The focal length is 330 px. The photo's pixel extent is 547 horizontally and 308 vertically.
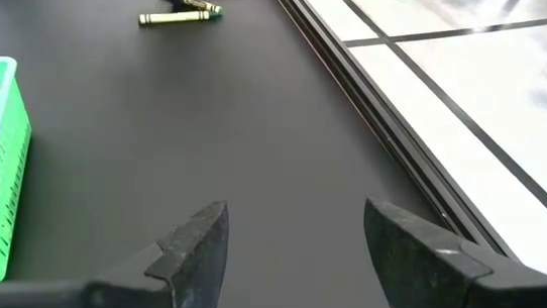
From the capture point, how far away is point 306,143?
0.914ft

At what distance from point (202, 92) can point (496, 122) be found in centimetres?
177.1

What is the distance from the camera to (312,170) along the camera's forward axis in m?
0.261

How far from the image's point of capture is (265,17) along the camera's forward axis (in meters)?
0.408

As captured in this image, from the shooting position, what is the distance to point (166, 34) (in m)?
0.363

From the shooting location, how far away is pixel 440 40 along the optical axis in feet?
6.846

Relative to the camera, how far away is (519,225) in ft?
4.103

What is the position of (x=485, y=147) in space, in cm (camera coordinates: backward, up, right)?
(-150.5, 2.7, 96.3)

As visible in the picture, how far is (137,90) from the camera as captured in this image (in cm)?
30.0

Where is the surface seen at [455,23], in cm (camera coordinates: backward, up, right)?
(-225.3, 87.7, 122.8)

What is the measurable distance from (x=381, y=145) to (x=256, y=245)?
14.3 cm

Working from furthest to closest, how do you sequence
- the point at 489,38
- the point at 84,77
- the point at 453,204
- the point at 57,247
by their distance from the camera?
the point at 489,38 → the point at 84,77 → the point at 453,204 → the point at 57,247

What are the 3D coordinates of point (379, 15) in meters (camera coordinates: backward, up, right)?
(-2.208, 0.915, 0.704)

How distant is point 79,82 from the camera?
0.980 ft

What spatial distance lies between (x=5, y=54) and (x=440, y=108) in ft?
5.691

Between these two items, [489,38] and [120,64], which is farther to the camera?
[489,38]

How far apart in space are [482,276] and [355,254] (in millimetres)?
166

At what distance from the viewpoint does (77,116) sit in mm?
272

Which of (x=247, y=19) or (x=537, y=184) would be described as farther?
(x=537, y=184)

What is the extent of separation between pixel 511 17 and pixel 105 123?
295.7cm

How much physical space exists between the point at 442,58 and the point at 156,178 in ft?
6.932

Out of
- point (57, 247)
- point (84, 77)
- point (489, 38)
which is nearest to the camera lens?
point (57, 247)

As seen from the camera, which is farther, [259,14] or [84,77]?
[259,14]
